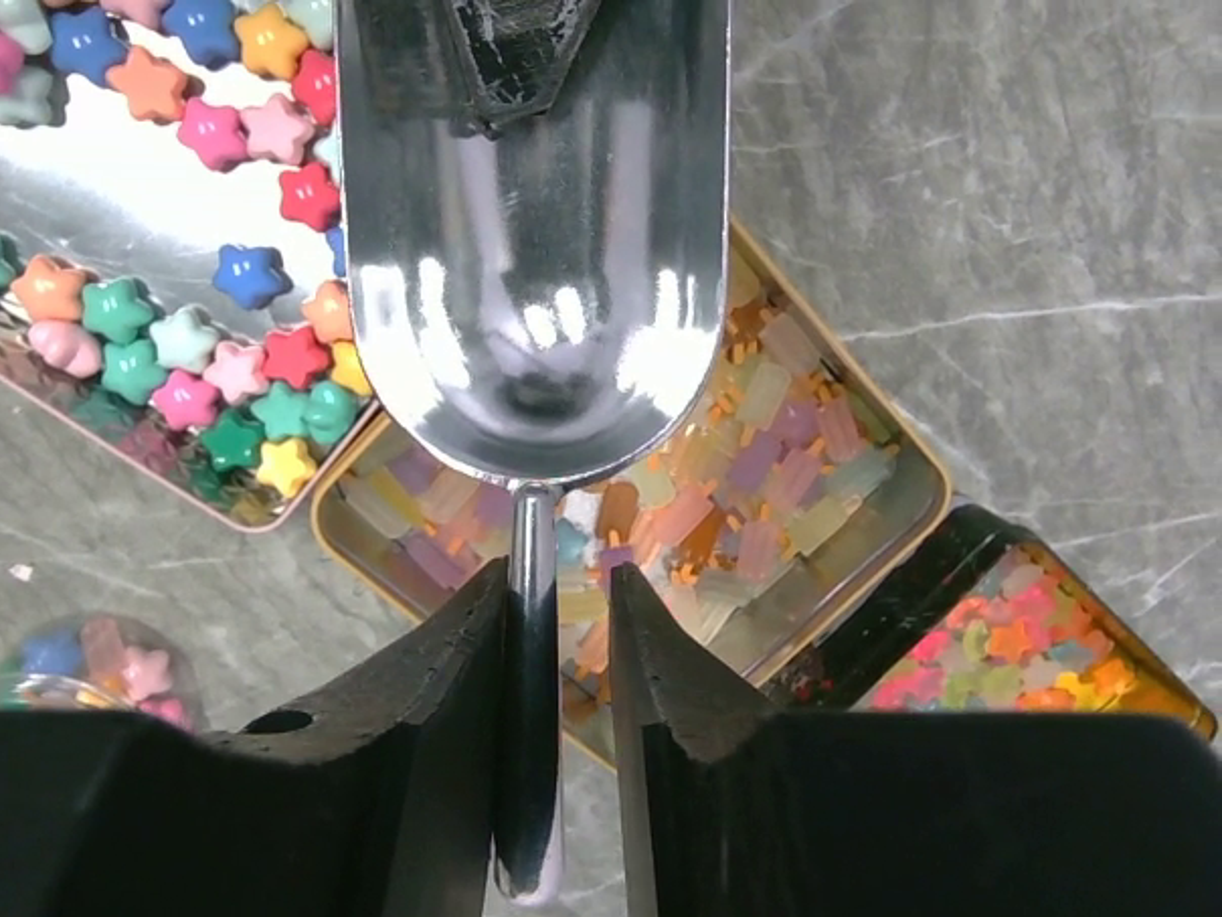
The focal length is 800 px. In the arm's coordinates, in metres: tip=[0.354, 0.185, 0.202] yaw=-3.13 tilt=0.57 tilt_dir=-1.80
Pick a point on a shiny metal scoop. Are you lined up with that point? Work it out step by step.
Shiny metal scoop: at (541, 264)
Going straight down, the gripper lands at: (562, 581)
Offset right in the image ~ -0.001 m
Offset up in the image ~ 0.057 m
Image right, in the arm's axes = (cos(yaw), sin(yaw)) = (cos(-3.13), sin(-3.13)) = (-1.000, -0.012)
Image up, in the arm's axes = (-sin(yaw), cos(yaw)) = (0.012, -1.000)
Move = offset right * image right + offset up * image up = -0.001 * (-1.000, -0.012) + 0.057 * (0.012, -1.000) = (0.002, -0.057) m
New position = tip + move = (0.354, 0.185) + (0.002, -0.057) = (0.356, 0.128) m
Distance to move = sqrt(0.002**2 + (-0.057)**2) = 0.057 m
Lined up (within 0.02 m)? 0.057 >= 0.02, so no
